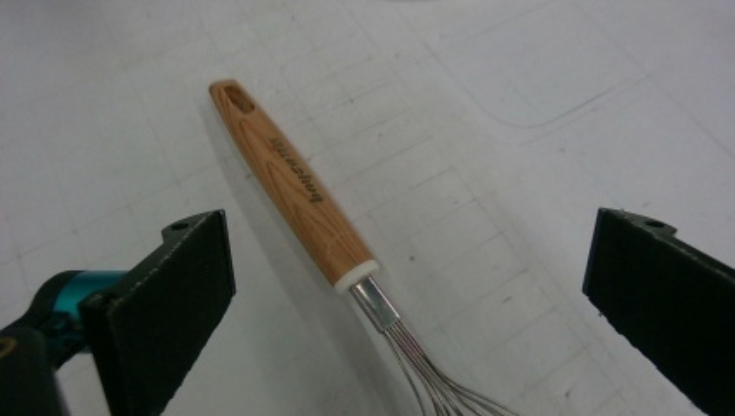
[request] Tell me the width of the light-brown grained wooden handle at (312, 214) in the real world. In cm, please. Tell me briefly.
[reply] Approximately 1.9 centimeters.
